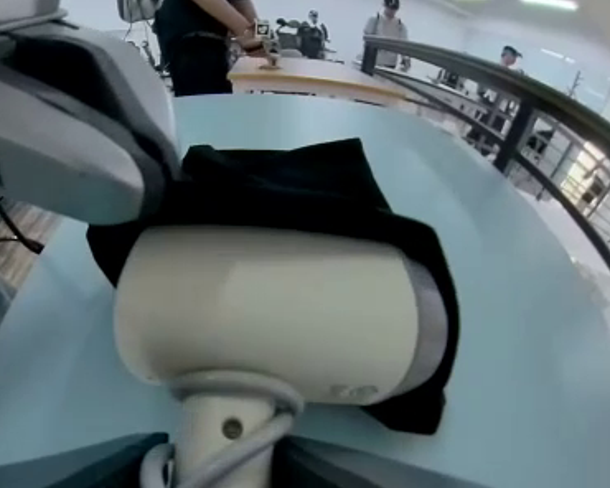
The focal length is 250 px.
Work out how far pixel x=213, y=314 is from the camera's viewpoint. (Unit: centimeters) About 7.3 cm.
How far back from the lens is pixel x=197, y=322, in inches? About 2.8 in.
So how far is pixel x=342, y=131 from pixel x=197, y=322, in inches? About 21.2 in.
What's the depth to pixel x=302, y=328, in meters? About 0.081 m.
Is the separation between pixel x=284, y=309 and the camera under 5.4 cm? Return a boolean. False
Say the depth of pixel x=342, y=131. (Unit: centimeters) About 53.2 cm.
